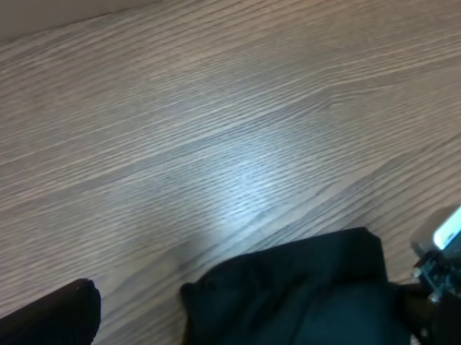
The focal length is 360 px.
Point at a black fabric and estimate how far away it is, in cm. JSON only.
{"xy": [290, 306], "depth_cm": 31.3}
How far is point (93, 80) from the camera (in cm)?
36.5
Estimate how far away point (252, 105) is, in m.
0.388
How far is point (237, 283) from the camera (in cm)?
33.6
